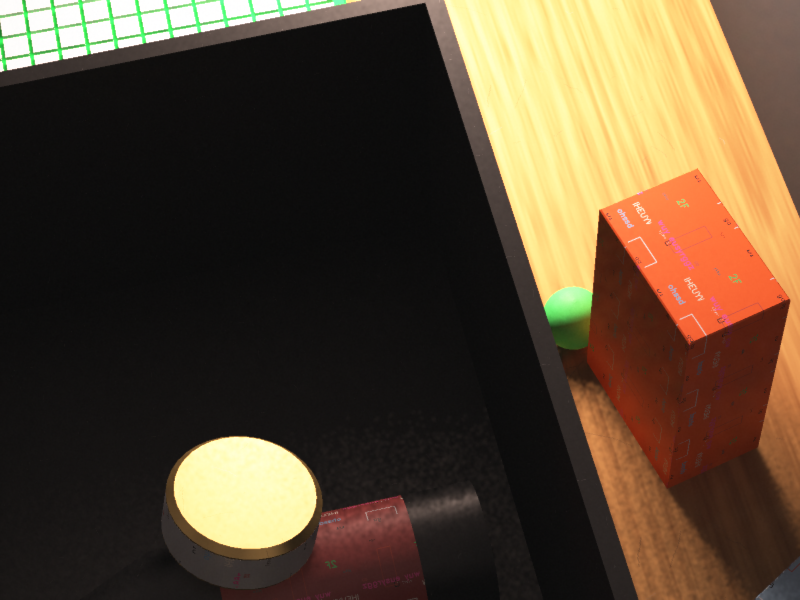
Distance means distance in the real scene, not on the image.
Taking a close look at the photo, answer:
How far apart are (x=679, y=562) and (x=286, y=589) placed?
0.24m

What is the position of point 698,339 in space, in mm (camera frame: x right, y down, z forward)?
(159, 21, 1171)

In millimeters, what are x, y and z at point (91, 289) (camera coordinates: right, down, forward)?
(-195, -7, 1385)

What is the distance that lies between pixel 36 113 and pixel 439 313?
11.54 inches

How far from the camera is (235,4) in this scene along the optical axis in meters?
1.50

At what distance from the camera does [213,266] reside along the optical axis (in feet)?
4.58

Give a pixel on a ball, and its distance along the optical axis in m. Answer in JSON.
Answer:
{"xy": [570, 317], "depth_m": 1.333}

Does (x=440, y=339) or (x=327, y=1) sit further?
(x=327, y=1)

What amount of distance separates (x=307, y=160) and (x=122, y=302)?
0.522 feet

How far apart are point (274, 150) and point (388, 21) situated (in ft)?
0.40

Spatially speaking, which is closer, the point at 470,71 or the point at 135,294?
the point at 135,294

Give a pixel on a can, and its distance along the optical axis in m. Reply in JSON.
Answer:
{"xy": [241, 513], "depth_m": 1.169}

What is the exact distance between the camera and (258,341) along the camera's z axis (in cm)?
136.8

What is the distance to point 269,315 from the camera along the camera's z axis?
4.523 feet

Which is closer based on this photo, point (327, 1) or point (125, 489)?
point (125, 489)

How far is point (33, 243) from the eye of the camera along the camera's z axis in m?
1.33

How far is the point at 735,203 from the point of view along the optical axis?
55.87 inches

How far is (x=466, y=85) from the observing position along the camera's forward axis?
119.8 cm

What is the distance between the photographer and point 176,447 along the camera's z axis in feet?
4.36
